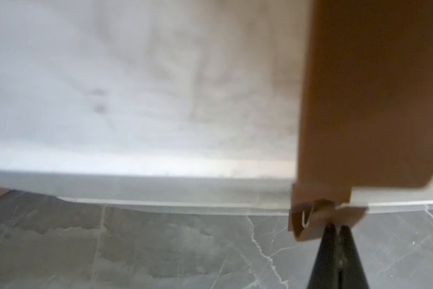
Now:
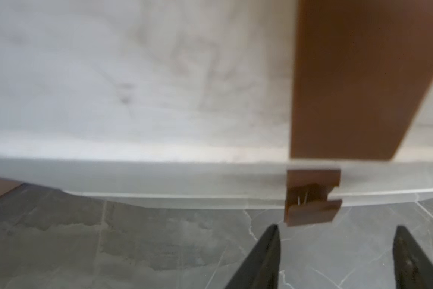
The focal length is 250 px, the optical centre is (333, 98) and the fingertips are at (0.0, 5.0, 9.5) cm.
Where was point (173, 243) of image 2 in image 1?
[173, 249]
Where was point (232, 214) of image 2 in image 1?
[235, 220]
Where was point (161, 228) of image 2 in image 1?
[161, 233]
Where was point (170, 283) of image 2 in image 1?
out of view
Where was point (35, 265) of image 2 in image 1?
[32, 270]
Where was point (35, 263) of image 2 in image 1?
[32, 268]
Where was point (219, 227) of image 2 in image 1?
[220, 234]
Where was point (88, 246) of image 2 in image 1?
[86, 251]
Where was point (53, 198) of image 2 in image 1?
[51, 200]
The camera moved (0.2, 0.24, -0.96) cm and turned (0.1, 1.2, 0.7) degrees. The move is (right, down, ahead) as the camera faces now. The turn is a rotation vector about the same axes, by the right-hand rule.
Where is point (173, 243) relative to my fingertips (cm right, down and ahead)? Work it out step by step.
In image 1: (173, 249)
Lens distortion: small
Corrected for the turn = (173, 249) rotated by (-0.1, -1.2, -0.7) degrees = (167, 254)
Parallax in y = 254 - 243 = 11 px
Pixels from centre = 254 - 98 = 156 px
Depth = (focal length × move down - pixels from centre × move ahead) / parallax = (250 × 0.24 - 156 × (-0.96)) / 11 = (60 - (-149.76)) / 11 = 209.76 / 11 = 19.1 cm
Right of the camera ≈ -12.3 cm
Down from the camera ≈ 10.4 cm
Offset = (right, down, depth) - fingertips = (-12.3, 10.4, 19.1) - (0.0, 5.0, 9.5) = (-12.3, 5.4, 9.6) cm
Would closing now pinch that exact spot? no
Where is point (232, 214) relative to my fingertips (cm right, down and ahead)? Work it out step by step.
In image 1: (235, 220)
Lens distortion: small
Corrected for the turn = (235, 220) rotated by (-0.1, -1.2, -0.7) degrees = (230, 223)
Parallax in y = 223 - 214 = 9 px, too small to triangulate
Estimated depth ≈ 20.4 cm
Right of the camera ≈ -8.2 cm
Down from the camera ≈ 8.9 cm
Offset = (right, down, depth) - fingertips = (-8.2, 8.9, 20.4) - (0.0, 5.0, 9.5) = (-8.2, 3.9, 10.9) cm
Would closing now pinch that exact spot? no
